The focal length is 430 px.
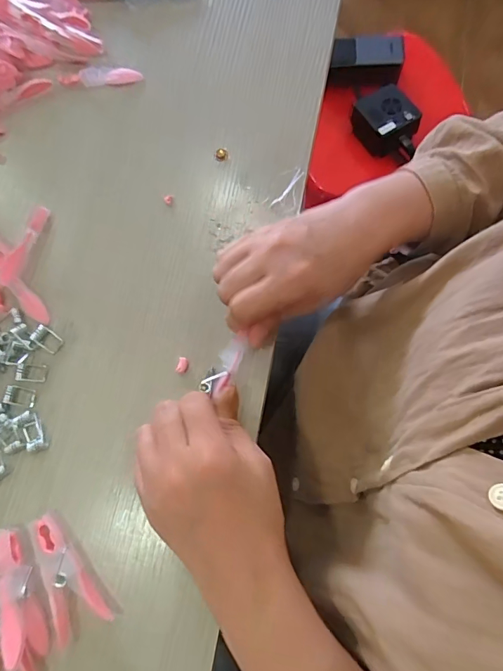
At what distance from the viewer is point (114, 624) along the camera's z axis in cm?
27.8

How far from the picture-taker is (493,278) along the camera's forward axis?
0.23 m

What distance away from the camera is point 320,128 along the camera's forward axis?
720 millimetres

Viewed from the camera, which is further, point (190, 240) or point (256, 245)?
point (190, 240)

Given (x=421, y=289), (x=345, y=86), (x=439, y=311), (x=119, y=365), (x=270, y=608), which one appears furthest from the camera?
(x=345, y=86)

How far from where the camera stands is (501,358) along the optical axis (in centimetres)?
20.4

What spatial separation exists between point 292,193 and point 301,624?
0.29 metres

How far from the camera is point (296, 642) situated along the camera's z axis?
23.0 centimetres

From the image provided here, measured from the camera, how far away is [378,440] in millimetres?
279

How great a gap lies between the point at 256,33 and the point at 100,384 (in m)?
0.36

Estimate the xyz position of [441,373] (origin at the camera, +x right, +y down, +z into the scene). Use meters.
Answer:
(0.100, 0.020, 0.228)

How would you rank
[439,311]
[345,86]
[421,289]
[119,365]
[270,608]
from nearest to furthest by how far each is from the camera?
1. [270,608]
2. [439,311]
3. [421,289]
4. [119,365]
5. [345,86]

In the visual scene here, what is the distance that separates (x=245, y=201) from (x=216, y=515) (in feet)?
0.77

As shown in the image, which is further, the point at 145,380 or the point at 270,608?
the point at 145,380

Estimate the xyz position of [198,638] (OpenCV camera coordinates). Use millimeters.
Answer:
(-35, 199, 285)

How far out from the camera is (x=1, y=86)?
396 millimetres

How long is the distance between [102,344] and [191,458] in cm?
13.5

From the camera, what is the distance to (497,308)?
222 millimetres

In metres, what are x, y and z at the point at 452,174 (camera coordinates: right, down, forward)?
(0.144, -0.115, 0.311)

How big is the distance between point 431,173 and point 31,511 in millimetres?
366

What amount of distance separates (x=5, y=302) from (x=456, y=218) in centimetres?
35.0

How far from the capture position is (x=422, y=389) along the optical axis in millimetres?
237
